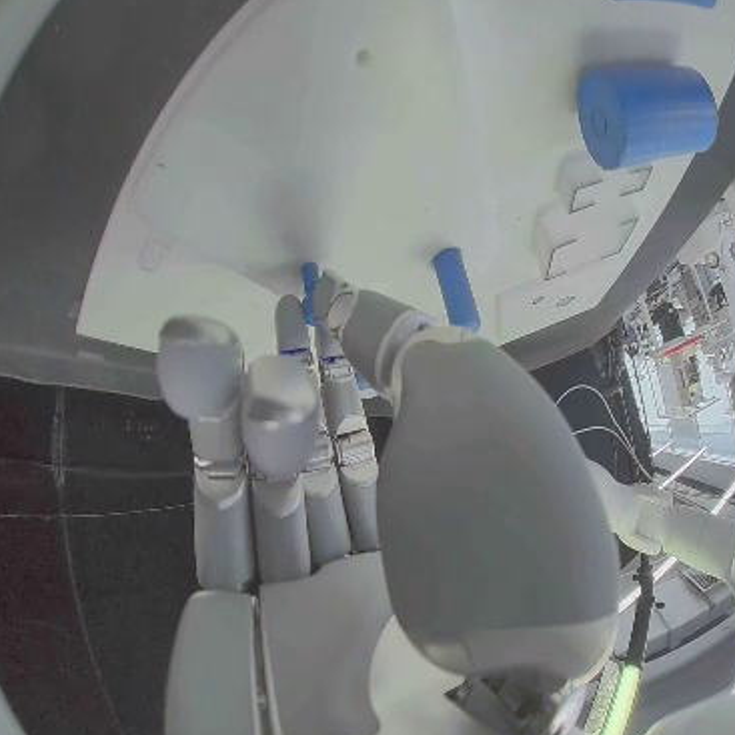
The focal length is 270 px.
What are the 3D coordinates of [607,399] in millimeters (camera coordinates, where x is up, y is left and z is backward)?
(-64, -686, -580)

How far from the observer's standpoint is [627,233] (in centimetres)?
12.3

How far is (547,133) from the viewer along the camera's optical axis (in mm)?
88

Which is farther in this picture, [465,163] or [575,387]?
[575,387]

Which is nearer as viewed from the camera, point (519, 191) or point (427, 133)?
point (427, 133)

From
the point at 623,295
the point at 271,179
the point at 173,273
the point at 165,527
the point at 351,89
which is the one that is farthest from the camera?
the point at 165,527

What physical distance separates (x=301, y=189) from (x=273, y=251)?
3.5 centimetres

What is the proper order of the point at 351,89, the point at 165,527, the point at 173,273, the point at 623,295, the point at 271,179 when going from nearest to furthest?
the point at 351,89 < the point at 271,179 < the point at 173,273 < the point at 623,295 < the point at 165,527

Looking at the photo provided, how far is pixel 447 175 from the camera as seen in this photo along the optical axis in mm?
109

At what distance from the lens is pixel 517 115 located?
8.2 centimetres

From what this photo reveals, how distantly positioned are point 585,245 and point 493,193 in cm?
7.9

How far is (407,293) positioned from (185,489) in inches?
28.39

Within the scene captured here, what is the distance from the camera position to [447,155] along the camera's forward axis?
0.328 ft

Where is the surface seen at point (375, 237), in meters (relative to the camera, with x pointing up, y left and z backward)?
(0.055, -0.003, -0.137)

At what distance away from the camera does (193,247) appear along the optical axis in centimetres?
11.1

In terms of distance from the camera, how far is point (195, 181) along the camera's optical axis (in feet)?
0.279

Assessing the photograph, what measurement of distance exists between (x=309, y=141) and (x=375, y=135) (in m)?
0.025

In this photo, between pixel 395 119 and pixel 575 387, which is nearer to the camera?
pixel 395 119

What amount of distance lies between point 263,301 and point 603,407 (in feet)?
2.809

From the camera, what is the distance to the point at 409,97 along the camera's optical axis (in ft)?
0.255

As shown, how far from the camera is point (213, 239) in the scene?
111mm

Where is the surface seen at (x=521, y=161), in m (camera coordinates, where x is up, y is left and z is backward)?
(0.081, -0.071, -0.103)

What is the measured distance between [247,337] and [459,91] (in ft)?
0.587
